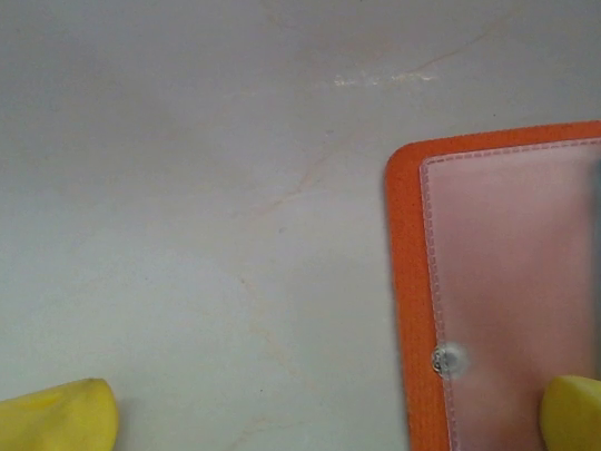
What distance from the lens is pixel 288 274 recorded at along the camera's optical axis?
10.4 centimetres

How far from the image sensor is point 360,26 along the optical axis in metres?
0.11

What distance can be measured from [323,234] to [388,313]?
0.02 meters

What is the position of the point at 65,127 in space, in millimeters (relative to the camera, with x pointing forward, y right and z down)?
(113, -59, -25)

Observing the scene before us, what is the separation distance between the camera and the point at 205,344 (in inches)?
4.04

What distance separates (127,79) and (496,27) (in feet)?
0.32

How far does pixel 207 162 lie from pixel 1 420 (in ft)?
0.22

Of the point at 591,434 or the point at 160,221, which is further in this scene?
the point at 160,221

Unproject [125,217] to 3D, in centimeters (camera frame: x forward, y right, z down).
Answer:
(10.8, -4.3, -0.2)

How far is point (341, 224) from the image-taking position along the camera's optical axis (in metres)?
0.11

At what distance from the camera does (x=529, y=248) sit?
103 millimetres

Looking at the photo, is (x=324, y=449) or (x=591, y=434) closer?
(x=591, y=434)

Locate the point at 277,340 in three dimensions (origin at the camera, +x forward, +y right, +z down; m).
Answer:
(0.102, -0.005, 0.027)

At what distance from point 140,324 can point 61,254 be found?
2.6 cm

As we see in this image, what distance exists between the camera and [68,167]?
11.1 cm

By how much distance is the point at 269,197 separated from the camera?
108mm

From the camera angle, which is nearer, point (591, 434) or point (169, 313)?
point (591, 434)

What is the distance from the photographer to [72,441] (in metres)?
0.08

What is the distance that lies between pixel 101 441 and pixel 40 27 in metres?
0.10

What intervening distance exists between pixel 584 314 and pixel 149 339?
0.10m

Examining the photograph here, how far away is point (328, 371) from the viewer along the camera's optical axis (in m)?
0.10
